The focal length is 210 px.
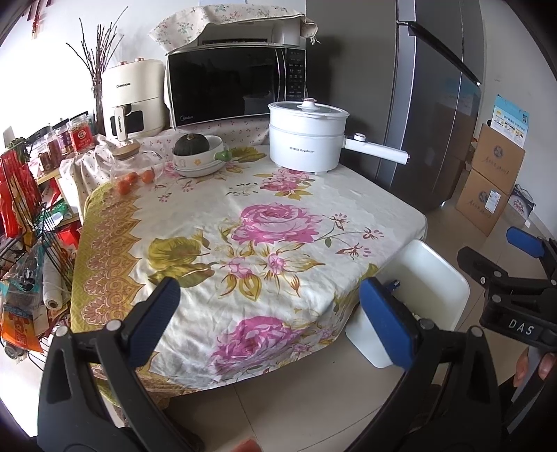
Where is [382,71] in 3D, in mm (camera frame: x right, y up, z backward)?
(358, 468, -485)

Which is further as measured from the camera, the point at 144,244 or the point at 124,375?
the point at 144,244

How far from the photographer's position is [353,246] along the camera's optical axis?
1.194ft

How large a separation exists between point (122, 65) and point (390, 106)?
872mm

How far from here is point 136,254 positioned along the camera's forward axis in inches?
13.44

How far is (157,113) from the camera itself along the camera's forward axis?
0.608 m

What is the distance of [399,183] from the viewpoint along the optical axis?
634mm

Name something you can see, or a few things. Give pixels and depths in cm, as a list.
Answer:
- floral tablecloth [244, 223]: 42.3 cm

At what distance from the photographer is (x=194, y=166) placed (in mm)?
530

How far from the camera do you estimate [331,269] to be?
0.324m

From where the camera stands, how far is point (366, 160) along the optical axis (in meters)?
0.702

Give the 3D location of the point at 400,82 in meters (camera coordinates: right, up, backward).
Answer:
(0.386, 0.403, -0.445)

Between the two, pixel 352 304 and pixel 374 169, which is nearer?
pixel 352 304

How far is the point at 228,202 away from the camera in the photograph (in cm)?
47.7

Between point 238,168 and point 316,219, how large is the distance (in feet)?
0.981

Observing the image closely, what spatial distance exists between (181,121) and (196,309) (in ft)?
1.788

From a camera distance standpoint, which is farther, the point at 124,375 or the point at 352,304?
the point at 352,304
